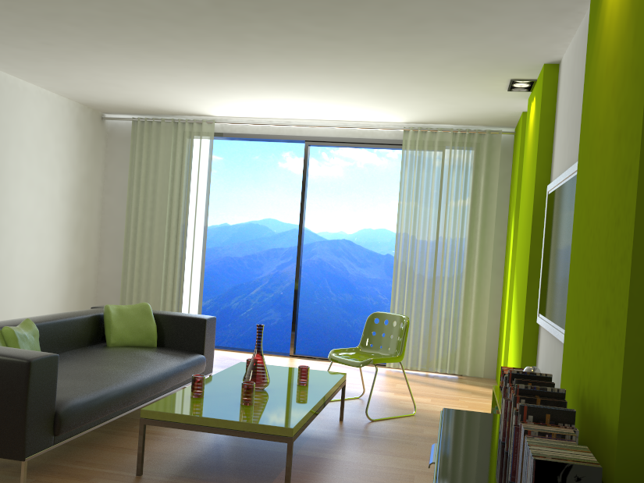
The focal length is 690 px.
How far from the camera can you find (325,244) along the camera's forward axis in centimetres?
1391

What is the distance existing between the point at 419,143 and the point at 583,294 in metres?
4.82

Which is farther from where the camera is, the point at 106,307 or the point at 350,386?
the point at 350,386

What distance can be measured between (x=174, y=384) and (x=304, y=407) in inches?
53.5

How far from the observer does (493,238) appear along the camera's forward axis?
23.5 feet

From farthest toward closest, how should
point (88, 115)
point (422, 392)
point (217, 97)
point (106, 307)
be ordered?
point (88, 115) > point (217, 97) > point (422, 392) > point (106, 307)

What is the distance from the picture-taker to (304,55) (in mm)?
5070

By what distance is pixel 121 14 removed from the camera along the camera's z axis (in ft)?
14.6

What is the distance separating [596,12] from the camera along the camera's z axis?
9.56 ft

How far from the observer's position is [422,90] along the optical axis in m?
5.91

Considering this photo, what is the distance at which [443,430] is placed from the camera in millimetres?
2618

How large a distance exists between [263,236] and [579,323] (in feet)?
37.3

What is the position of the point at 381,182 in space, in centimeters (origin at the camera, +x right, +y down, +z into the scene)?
(118, -118, 1380)

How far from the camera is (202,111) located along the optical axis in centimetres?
753

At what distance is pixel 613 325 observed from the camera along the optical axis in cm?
216

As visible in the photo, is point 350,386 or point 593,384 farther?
point 350,386

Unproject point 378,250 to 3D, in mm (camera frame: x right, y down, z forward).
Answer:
(1116, 172, 13774)

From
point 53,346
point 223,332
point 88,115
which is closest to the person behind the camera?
point 53,346

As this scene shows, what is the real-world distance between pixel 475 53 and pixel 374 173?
358 inches

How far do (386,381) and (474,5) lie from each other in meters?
3.91

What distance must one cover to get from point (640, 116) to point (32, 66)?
17.7 ft

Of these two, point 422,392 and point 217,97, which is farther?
point 217,97

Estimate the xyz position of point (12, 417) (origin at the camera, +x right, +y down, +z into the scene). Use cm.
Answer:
(-144, 82, 320)
